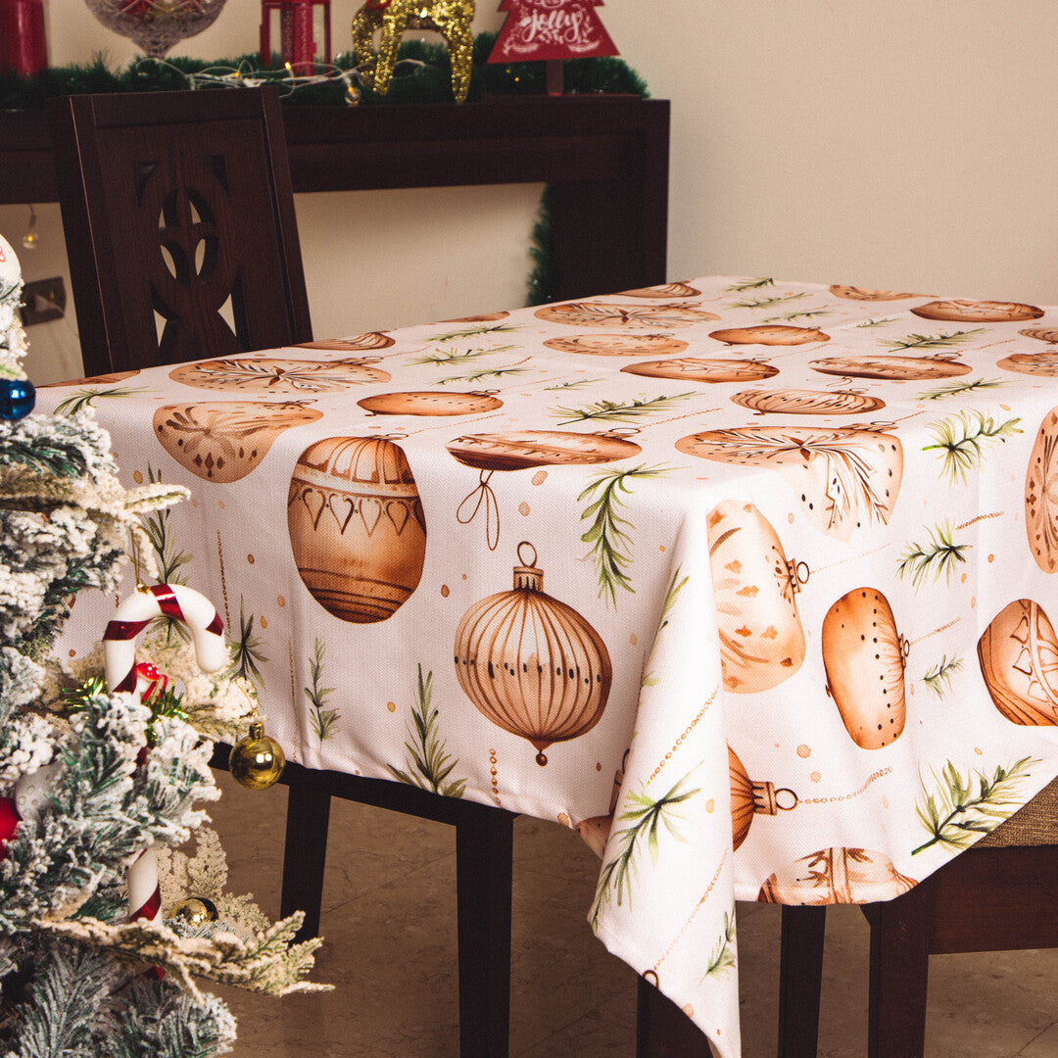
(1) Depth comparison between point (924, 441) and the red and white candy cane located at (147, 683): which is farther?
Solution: Point (924, 441)
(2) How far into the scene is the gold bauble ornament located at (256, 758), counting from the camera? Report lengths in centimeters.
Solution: Roughly 102.8 centimeters
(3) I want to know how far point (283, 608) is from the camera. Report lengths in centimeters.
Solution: Roughly 120.1 centimeters
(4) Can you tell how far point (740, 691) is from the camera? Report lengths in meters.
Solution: Roughly 1.041 meters
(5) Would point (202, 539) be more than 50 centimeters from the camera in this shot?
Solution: Yes
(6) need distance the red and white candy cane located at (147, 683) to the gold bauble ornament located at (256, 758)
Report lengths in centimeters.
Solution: Roughly 8.3 centimeters
